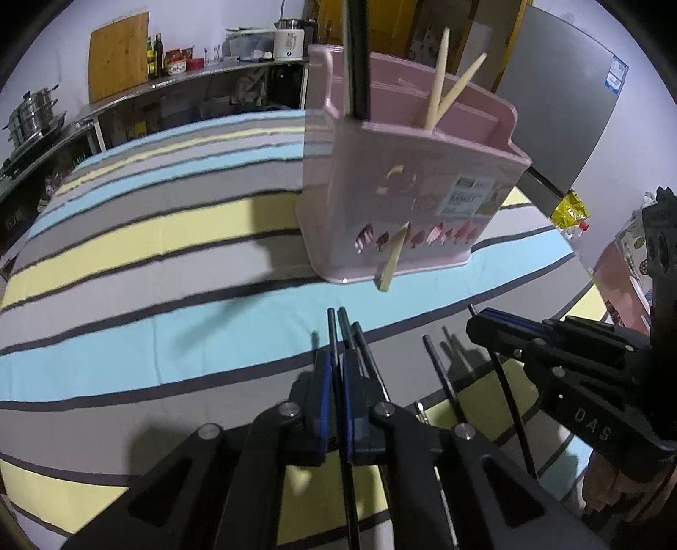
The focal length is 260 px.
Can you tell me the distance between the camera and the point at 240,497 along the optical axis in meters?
0.043

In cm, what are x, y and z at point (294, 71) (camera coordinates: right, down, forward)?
(-22.5, -120.7, 104.3)

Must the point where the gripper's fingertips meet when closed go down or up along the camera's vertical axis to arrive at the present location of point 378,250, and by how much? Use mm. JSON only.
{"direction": "up", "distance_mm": 61}

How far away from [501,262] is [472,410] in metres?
0.153

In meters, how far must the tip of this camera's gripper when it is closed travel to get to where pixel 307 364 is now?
0.021

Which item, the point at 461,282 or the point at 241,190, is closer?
the point at 461,282

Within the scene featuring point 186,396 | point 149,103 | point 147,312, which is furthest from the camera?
point 149,103

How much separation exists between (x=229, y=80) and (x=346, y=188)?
152.2cm

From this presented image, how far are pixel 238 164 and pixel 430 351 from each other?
0.254 metres

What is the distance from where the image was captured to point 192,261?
16.7 cm

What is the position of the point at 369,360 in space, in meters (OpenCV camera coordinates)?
(0.020, 0.040, 0.145)

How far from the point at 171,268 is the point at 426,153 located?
0.584ft

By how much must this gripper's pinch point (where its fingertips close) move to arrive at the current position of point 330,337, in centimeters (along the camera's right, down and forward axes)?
(-0.3, -0.8, 1.4)

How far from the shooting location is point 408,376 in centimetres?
14.7

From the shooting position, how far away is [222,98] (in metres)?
1.025

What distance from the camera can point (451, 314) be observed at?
17.7 centimetres

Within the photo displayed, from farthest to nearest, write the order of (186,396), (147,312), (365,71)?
(147,312) > (186,396) > (365,71)

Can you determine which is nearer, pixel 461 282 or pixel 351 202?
pixel 351 202

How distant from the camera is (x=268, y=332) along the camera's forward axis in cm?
14.9

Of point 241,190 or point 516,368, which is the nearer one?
point 516,368

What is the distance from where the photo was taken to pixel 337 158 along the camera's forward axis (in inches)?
4.42

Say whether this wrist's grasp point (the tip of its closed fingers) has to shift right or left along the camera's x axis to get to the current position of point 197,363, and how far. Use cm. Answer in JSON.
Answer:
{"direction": "left", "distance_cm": 7.8}

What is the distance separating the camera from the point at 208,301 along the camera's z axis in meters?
0.153

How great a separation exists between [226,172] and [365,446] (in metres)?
0.265

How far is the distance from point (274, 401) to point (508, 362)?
16.8cm

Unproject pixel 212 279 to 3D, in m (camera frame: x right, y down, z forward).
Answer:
(-0.083, -0.008, 0.162)

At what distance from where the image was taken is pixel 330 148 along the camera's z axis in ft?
0.376
